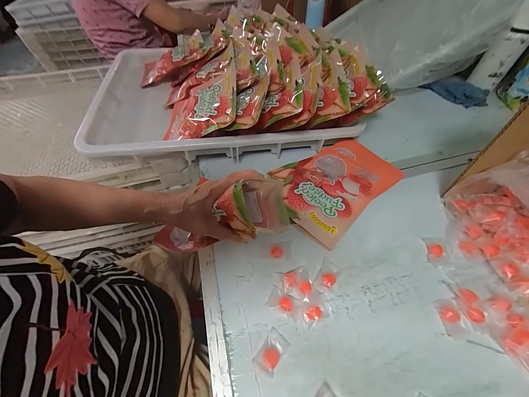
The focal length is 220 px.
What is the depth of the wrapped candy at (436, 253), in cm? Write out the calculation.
Endpoints: (435, 238), (435, 265)
Physical span ≈ 4.7 cm
Apparent span = 265 − 238 = 27 px
Depth = focal length × physical span ÷ apparent span = 220 × 4.7 ÷ 27 = 38.3 cm
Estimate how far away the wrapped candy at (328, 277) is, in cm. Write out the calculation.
Endpoints: (333, 263), (319, 291)
Physical span ≈ 5.1 cm
Apparent span = √((333 − 319)² + (291 − 263)²) = 31 px
Depth = focal length × physical span ÷ apparent span = 220 × 5.1 ÷ 31 = 36.2 cm
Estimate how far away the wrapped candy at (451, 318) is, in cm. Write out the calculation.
Endpoints: (442, 299), (460, 337)
Physical span ≈ 6.1 cm
Apparent span = √((460 − 442)² + (337 − 299)²) = 42 px
Depth = focal length × physical span ÷ apparent span = 220 × 6.1 ÷ 42 = 32.0 cm
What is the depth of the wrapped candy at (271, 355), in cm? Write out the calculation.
Endpoints: (282, 334), (261, 370)
Physical span ≈ 5.8 cm
Apparent span = √((282 − 261)² + (370 − 334)²) = 42 px
Depth = focal length × physical span ÷ apparent span = 220 × 5.8 ÷ 42 = 30.4 cm
